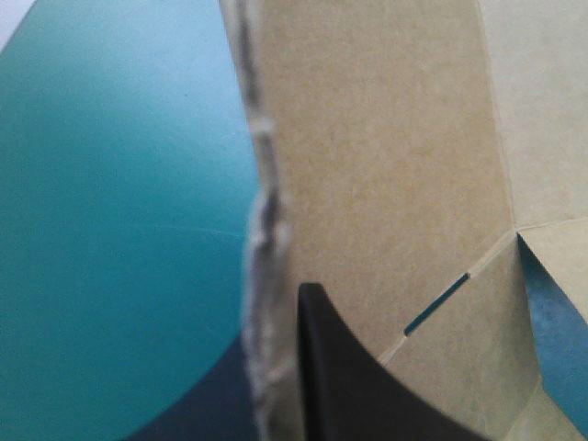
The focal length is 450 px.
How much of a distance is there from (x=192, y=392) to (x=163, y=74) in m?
0.349

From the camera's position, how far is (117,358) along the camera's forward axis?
0.371m

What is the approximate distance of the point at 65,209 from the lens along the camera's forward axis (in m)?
0.393

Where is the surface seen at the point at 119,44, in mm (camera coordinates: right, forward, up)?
(-147, 394, 132)

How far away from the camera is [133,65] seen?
389mm

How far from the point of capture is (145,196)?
14.79 inches

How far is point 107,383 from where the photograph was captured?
372 millimetres

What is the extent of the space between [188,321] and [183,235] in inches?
2.64

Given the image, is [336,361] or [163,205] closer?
[336,361]

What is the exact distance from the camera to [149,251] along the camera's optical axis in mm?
371

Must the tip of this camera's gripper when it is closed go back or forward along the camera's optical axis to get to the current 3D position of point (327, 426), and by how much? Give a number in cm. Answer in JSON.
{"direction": "back", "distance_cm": 5.9}

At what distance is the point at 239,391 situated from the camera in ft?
0.232

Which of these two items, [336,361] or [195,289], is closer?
[336,361]

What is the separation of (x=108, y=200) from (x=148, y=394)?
0.525 feet

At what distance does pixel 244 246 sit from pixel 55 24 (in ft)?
0.879

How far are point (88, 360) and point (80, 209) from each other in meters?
0.126

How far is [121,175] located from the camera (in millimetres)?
383

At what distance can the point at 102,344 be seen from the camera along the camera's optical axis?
37.5 centimetres

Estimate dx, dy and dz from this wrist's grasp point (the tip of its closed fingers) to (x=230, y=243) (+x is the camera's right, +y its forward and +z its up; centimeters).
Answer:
(-4.9, 23.4, -0.4)

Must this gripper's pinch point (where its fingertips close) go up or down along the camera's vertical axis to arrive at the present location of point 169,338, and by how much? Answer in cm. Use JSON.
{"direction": "down", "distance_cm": 8.0}

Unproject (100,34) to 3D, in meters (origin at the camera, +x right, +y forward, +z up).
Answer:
(-0.165, 0.399, 0.143)

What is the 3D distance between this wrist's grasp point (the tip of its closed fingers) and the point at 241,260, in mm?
234

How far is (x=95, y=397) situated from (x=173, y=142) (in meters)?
0.217

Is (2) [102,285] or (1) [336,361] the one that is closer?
(1) [336,361]

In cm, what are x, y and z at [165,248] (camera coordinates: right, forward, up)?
(-10.1, 36.7, -4.1)
